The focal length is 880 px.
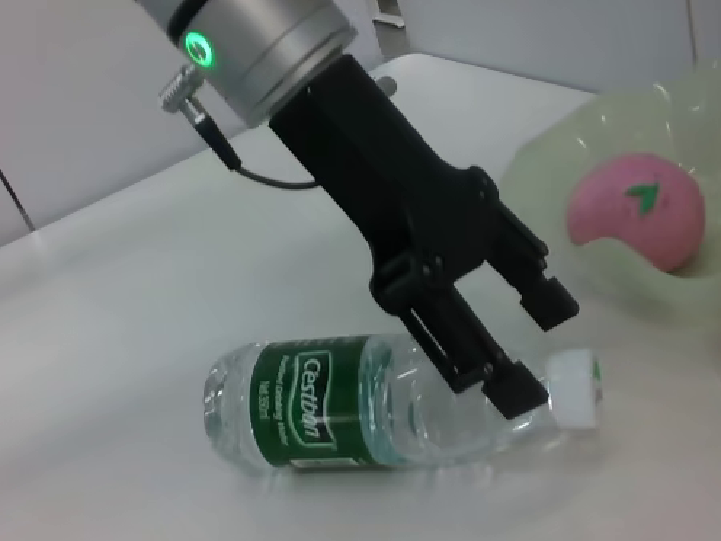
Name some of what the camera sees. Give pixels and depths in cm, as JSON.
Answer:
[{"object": "pink peach", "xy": [635, 211], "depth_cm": 45.0}]

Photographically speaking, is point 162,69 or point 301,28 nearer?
point 301,28

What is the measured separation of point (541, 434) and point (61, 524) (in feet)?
0.81

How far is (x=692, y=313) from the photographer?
44.5 cm

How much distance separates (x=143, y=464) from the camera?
476mm

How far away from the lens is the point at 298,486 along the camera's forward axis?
424 millimetres

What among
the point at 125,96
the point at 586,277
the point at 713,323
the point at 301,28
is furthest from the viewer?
the point at 125,96

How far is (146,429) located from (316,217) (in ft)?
0.78

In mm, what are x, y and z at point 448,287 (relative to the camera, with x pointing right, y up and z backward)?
(33, -6, -327)

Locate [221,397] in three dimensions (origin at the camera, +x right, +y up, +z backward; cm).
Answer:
(-6.6, -6.0, -41.5)

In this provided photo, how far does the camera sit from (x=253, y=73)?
315 mm

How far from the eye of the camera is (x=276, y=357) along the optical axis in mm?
410

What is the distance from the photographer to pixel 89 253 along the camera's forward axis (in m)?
0.75

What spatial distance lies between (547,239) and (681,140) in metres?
0.14

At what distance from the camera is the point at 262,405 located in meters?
0.40

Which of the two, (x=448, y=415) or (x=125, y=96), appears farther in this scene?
(x=125, y=96)

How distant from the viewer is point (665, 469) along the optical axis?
36.8cm

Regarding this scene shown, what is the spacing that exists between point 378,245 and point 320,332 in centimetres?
20.9
